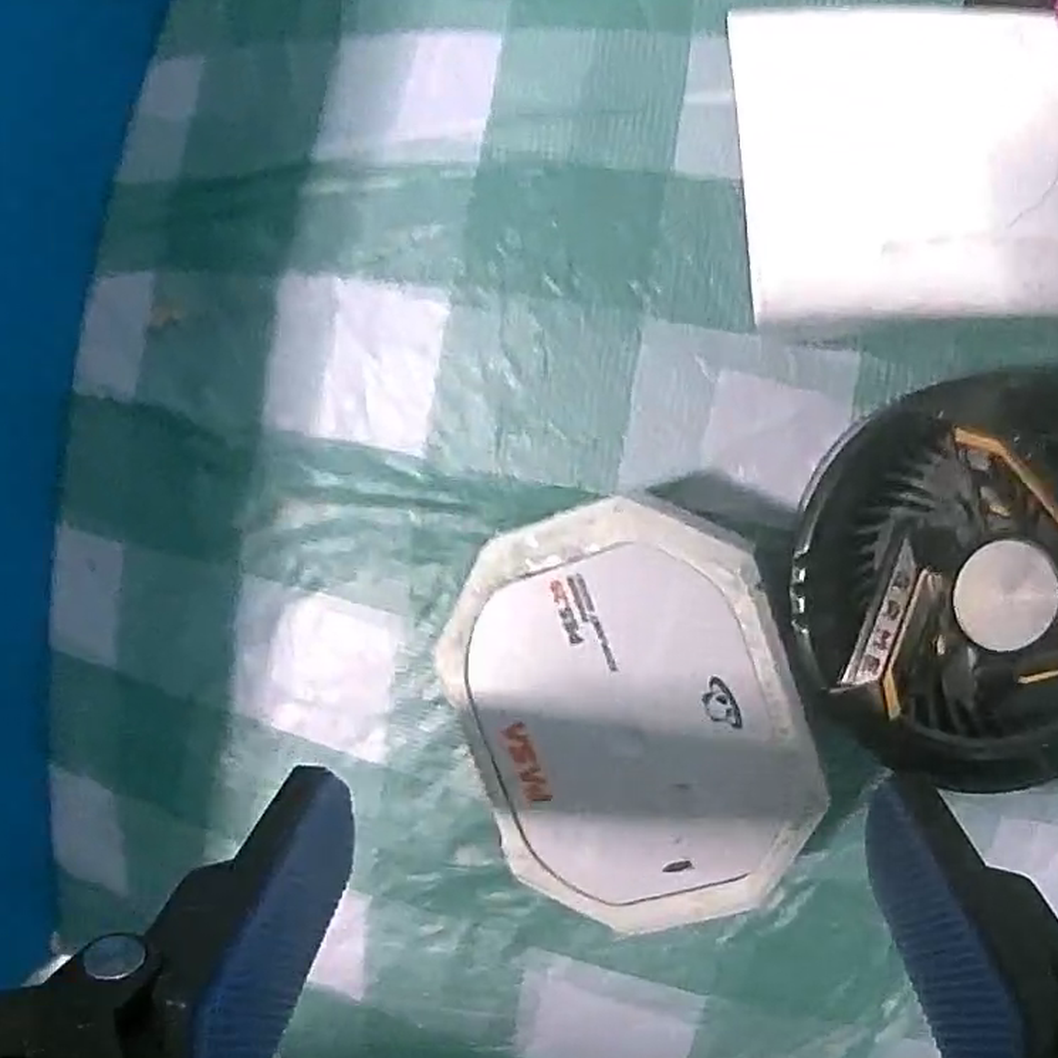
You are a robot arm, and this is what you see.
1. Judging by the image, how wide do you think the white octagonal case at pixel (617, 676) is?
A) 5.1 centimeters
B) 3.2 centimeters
A
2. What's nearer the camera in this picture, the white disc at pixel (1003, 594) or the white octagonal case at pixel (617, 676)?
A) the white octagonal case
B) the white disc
B
